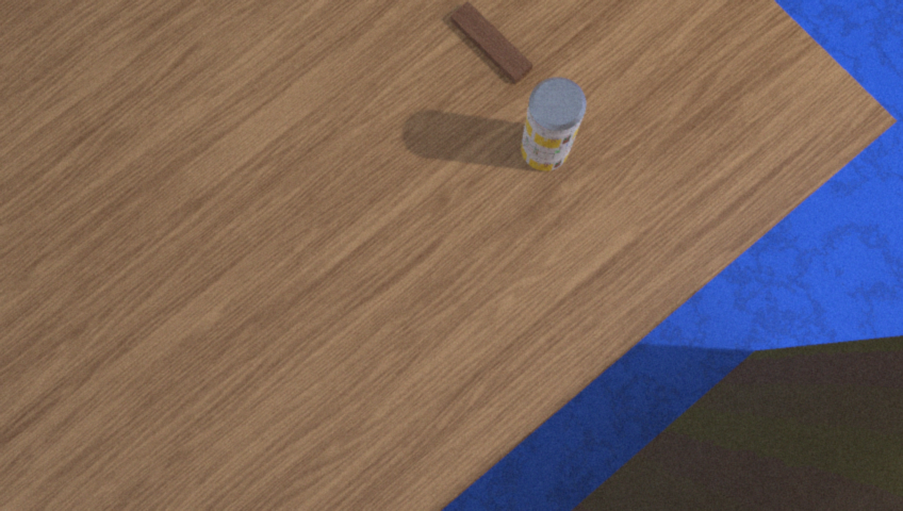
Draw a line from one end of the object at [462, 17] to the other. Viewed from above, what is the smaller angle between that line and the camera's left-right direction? about 47°
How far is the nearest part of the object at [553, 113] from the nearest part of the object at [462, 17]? about 2.3 in
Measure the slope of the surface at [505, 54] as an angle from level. about 0°
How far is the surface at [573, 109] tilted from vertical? about 89°
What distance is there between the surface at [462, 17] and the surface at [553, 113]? about 8.8 in
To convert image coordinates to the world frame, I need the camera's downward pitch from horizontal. about 80°
